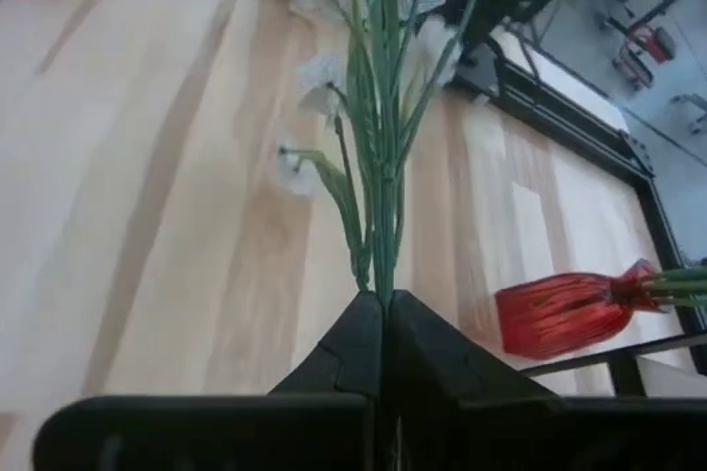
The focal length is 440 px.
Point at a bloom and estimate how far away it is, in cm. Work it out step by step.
Position in the image: (296, 175)
Edge pixels: (276, 157), (315, 191)
Apparent size = sqrt((315 - 276)**2 + (191 - 157)**2) = 52 px
Actual size ~ 3.7 cm
Distance from the camera = focal length * actual size / apparent size = 440 * 3.7 / 52 = 31.3 cm
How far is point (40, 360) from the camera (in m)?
0.19
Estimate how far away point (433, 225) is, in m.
0.36
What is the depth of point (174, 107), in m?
0.28
